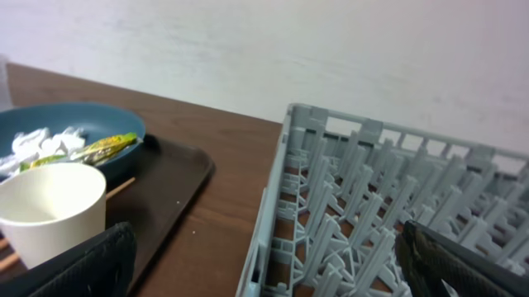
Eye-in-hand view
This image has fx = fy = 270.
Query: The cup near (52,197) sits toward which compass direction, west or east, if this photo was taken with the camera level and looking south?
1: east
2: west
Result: 1
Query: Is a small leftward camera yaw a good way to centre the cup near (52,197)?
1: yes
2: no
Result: 1
